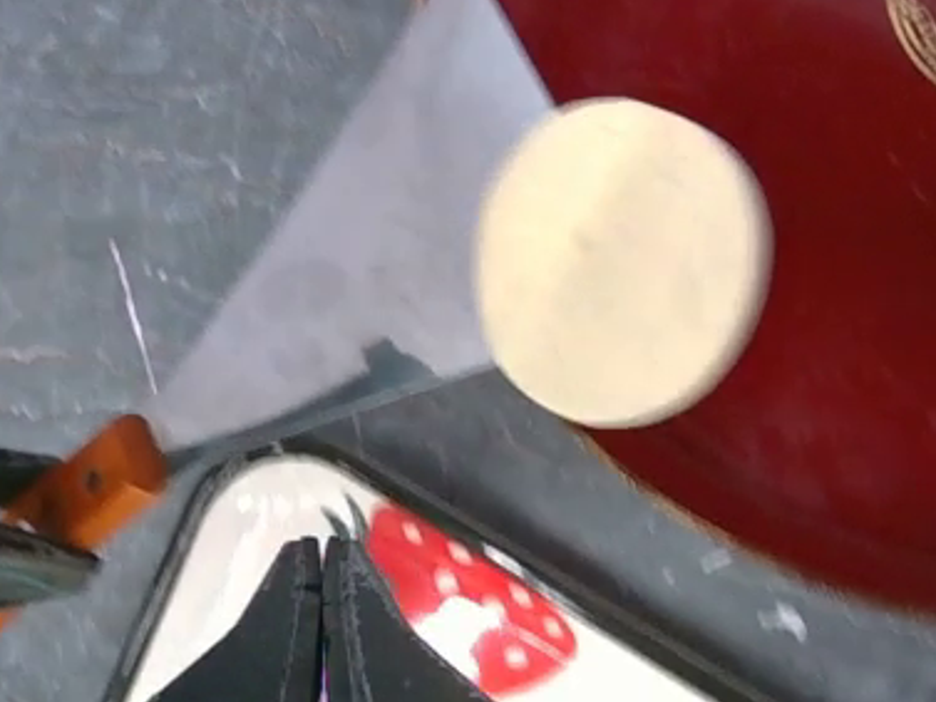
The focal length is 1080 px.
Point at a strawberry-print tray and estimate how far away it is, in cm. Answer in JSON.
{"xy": [599, 683], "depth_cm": 29.0}
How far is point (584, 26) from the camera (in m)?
0.295
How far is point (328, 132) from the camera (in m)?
0.341
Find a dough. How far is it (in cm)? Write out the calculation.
Location: (621, 222)
Endpoints: (623, 100), (623, 425)
Apparent size = 425 - 100 = 325 px
Physical size ≈ 5.2 cm
Depth = focal length · physical size / apparent size = 1080 · 5.2 / 325 = 17.3 cm
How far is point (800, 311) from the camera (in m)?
0.266
